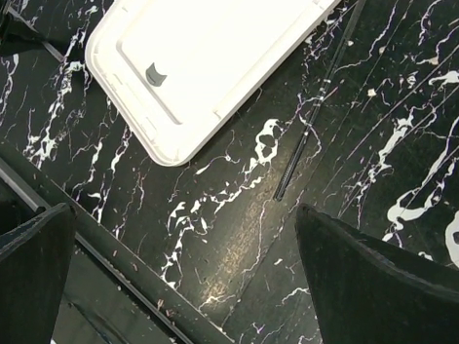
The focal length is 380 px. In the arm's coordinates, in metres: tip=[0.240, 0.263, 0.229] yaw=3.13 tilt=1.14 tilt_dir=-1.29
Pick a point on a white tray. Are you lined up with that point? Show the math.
White tray: at (220, 3)
Going straight down, the gripper lands at: (324, 225)
Error right in the picture ≈ -0.084 m
Error up in the picture ≈ 0.231 m
Picture right, in the arm's axes = (cos(yaw), sin(yaw)) = (cos(3.13), sin(3.13)) = (-1.000, 0.012)
Picture up, in the arm's axes = (-sin(yaw), cos(yaw)) = (-0.012, -1.000)
Move = error right · picture right + error up · picture up = -0.084 · (-1.000, 0.012) + 0.231 · (-0.012, -1.000) = (0.081, -0.232) m
New position = tip + move = (0.240, 0.263) + (0.081, -0.232) = (0.321, 0.031) m
Length of the move = √(0.081² + (-0.232)²) = 0.246 m
Lined up (within 0.02 m)? 0.246 ≥ 0.02, so no
